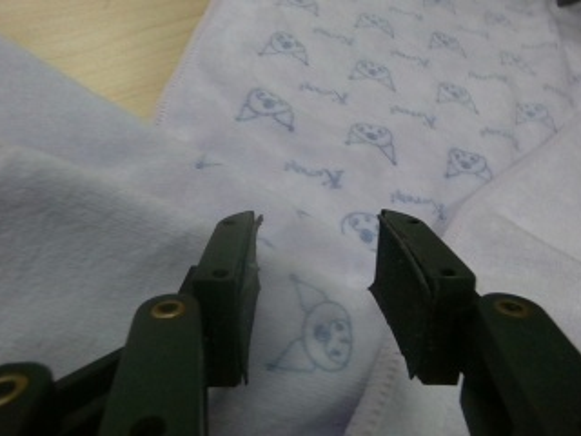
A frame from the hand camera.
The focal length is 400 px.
**Question:** The spot at pixel [6, 249] and the cloth seen at [367, 109]: which of them is farther from the lens?
**Answer:** cloth seen at [367, 109]

**Question:** If you measured from the camera, how much farther would the spot at pixel [541, 99] be than the spot at pixel [529, 304]? (Unit: centimetres)
**Answer:** 20.3

**Question:** In this picture, how far from the camera is the spot at pixel [551, 99]? (Unit: centimetres)
**Answer:** 27.6

**Question:** Which is the more faraway one, the spot at pixel [244, 91] or the spot at pixel [0, 295]?
**Answer:** spot at pixel [244, 91]

**Question:** From where this photo was taken, how far away is the spot at pixel [195, 186]? (Unit: centimetres)
**Answer:** 16.5

